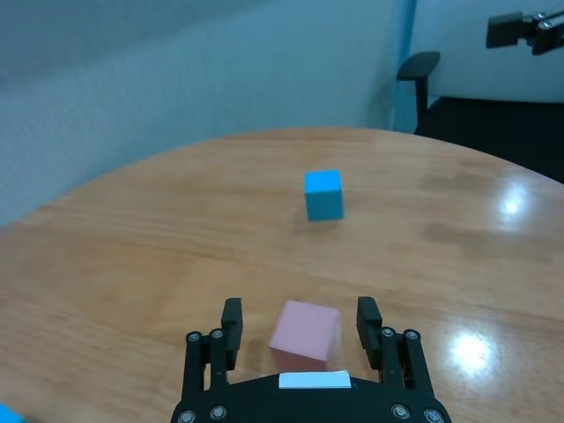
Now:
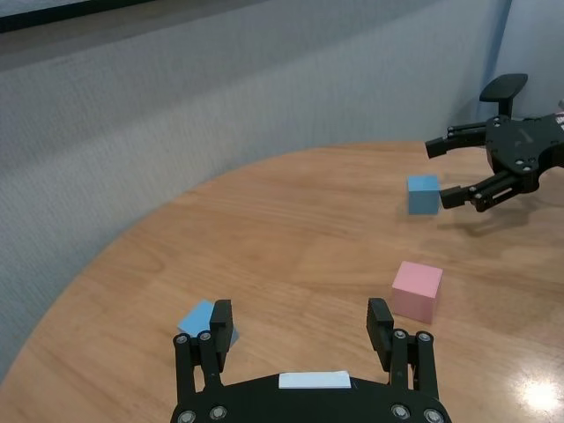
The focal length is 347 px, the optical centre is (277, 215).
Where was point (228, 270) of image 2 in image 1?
[68, 324]
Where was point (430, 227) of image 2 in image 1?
[334, 238]
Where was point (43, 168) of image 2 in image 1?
out of view
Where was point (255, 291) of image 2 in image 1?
[98, 354]
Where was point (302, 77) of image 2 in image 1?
[191, 54]
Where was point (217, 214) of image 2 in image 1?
[72, 237]
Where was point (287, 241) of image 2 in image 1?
[155, 270]
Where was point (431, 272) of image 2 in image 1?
[323, 316]
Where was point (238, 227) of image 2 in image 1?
[95, 255]
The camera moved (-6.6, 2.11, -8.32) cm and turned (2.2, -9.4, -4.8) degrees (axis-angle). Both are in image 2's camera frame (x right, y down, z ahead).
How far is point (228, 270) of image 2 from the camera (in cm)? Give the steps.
Same point in image 1: (68, 324)
Lens distortion: small
Without the rotation = (68, 324) rotated by (-2.2, 9.4, 4.8) degrees = (129, 315)
Disparity in x = 129 - 228 = -99 px
Pixels from centre = 129 - 277 = -148 px
Depth = (focal length * move right - pixels from centre * move ahead) / disparity = (347 * (-6.6) - (-148) * (-8.32)) / (-99) = (-2290.2 - 1231.36) / (-99) = -3521.56 / (-99) = 35.6 cm
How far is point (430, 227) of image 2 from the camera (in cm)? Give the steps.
Same point in image 1: (334, 238)
Lens distortion: small
Without the rotation = (334, 238) rotated by (-2.2, 9.4, 4.8) degrees = (392, 260)
Disparity in x = 392 - 430 = -38 px
Pixels from centre = 392 - 277 = 115 px
Depth = (focal length * move right - pixels from centre * move ahead) / disparity = (347 * (-6.6) - 115 * (-8.32)) / (-38) = (-2290.2 - (-956.8)) / (-38) = -1333.4 / (-38) = 35.1 cm
